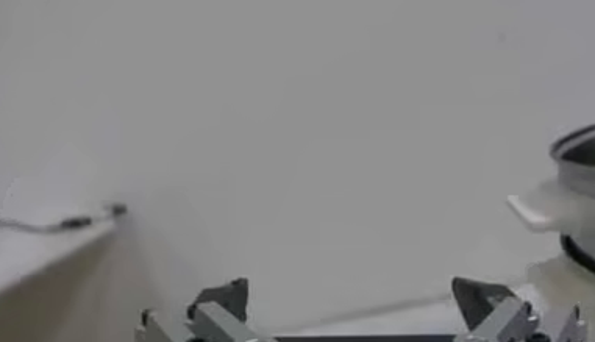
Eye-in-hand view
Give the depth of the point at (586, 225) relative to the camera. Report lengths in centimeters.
About 30.6 centimetres.
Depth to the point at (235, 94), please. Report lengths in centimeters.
About 67.7 centimetres.
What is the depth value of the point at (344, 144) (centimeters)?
About 66.9 centimetres.
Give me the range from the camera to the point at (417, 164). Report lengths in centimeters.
About 66.1 centimetres.
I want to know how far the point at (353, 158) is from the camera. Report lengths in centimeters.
About 67.0 centimetres.
